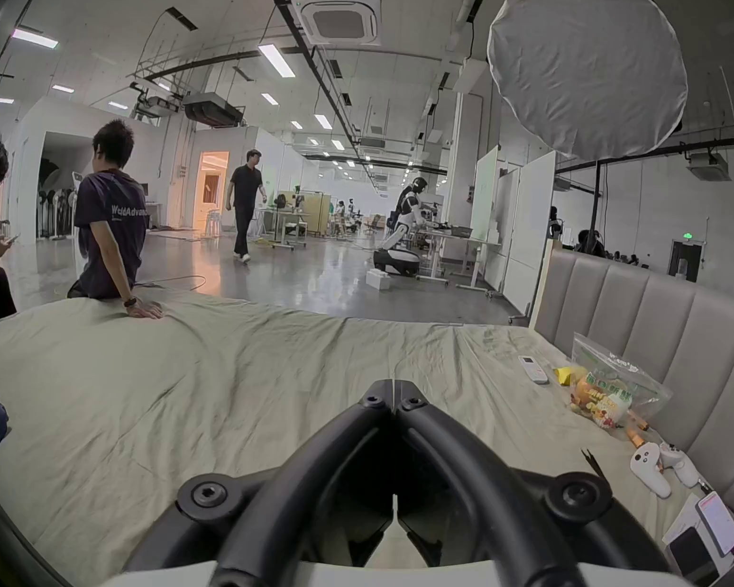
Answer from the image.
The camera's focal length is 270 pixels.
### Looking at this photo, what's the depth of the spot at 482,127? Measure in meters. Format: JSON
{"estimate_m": 4.855}

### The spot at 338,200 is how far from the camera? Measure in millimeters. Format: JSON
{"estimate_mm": 6903}

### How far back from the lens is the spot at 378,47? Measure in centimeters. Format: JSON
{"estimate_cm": 442.0}

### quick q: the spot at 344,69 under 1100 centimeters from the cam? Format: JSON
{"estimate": true}

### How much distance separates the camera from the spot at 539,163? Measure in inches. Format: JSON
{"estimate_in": 88.1}

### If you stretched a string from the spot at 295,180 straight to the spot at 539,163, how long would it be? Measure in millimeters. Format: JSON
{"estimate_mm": 6293}

